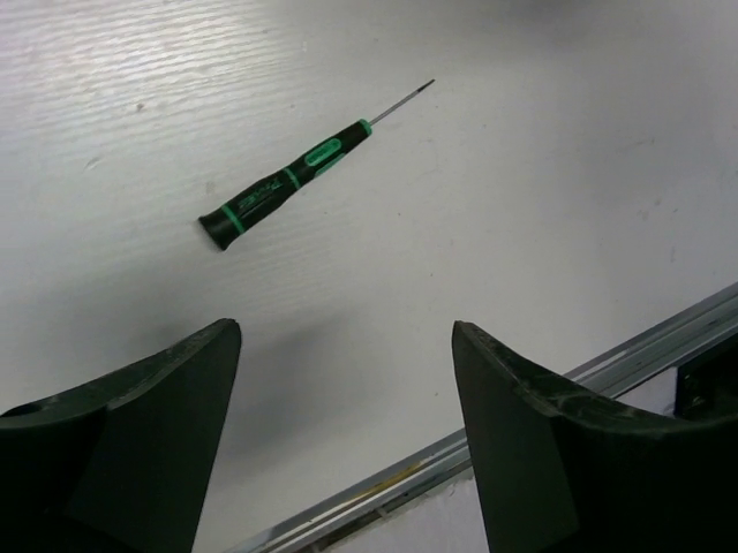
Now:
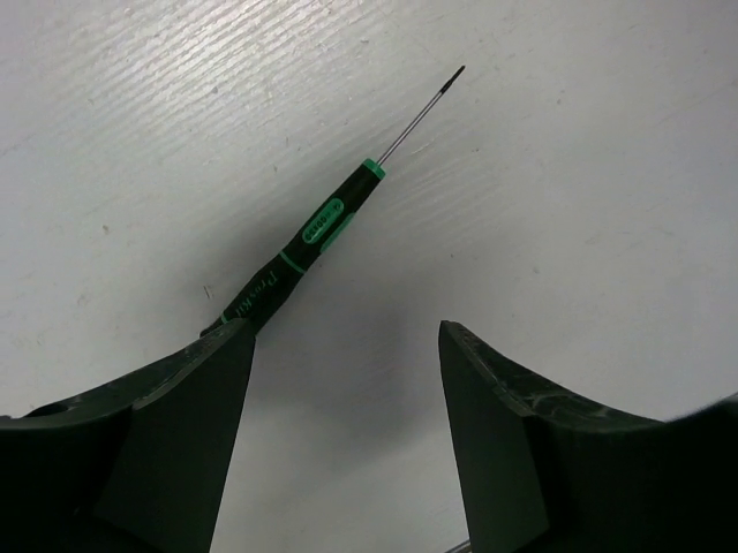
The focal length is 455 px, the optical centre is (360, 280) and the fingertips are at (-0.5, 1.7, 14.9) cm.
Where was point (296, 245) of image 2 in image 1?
[299, 165]
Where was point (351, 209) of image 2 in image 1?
[344, 149]
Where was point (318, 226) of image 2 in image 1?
[319, 155]
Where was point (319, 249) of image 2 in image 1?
[313, 174]
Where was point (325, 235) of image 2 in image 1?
[321, 164]
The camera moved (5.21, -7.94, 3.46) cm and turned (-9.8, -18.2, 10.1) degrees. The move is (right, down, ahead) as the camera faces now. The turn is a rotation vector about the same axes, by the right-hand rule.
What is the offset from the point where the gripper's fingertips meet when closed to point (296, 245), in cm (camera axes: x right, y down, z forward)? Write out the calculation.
Match in image 1: (299, 165)
Lens distortion: small
Corrected for the turn = (299, 165) rotated by (9.8, 18.2, -10.1) degrees = (417, 78)
Disparity in y = 78 - 245 = -167 px
Pixels from centre = 78 - 280 = -202 px
Depth = (focal length × move down - pixels from centre × move ahead) / disparity = (455 × (-7.94) - (-202) × 3.46) / (-167) = (-3612.7 - (-698.92)) / (-167) = -2913.78 / (-167) = 17.4 cm
Right of the camera = (x - centre x) × depth / focal length = (296 - 360) × 17.4 / 455 = -2.4 cm
Down from the camera = (y - centre y) × depth / focal length = (245 - 280) × 17.4 / 455 = -1.3 cm
From the fingertips = (right, down, depth) - fingertips = (-2.4, -1.3, 17.4) - (-0.5, 1.7, 14.9) = (-1.9, -3.0, 2.5) cm
Between the fingers? no
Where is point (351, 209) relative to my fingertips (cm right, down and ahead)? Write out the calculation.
Match in image 1: (344, 149)
Lens distortion: small
Corrected for the turn = (344, 149) rotated by (9.8, 18.2, -10.1) degrees = (462, 45)
Disparity in y = 45 - 209 = -164 px
Pixels from centre = 45 - 280 = -235 px
Depth = (focal length × move down - pixels from centre × move ahead) / disparity = (455 × (-7.94) - (-235) × 3.46) / (-164) = (-3612.7 - (-813.1)) / (-164) = -2799.6 / (-164) = 17.1 cm
Right of the camera = (x - centre x) × depth / focal length = (351 - 360) × 17.1 / 455 = -0.3 cm
Down from the camera = (y - centre y) × depth / focal length = (209 - 280) × 17.1 / 455 = -2.7 cm
From the fingertips = (right, down, depth) - fingertips = (-0.3, -2.7, 17.1) - (-0.5, 1.7, 14.9) = (0.2, -4.4, 2.2) cm
Between the fingers? no
